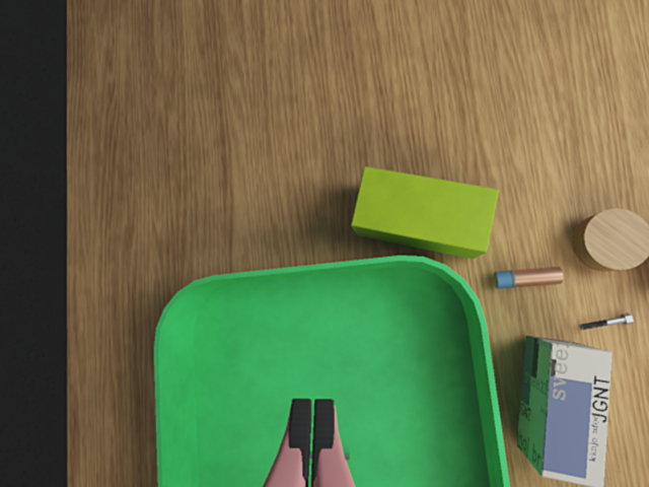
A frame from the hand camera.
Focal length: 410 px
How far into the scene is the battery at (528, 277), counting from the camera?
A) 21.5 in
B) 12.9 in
B
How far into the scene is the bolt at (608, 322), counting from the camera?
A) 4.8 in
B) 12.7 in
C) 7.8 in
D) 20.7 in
B
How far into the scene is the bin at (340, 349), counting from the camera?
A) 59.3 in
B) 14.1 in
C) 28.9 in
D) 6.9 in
B
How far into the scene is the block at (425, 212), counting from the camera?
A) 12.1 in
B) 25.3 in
A
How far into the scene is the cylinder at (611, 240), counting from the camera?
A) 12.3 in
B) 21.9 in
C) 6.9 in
A
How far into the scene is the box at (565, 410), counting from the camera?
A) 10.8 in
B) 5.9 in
A
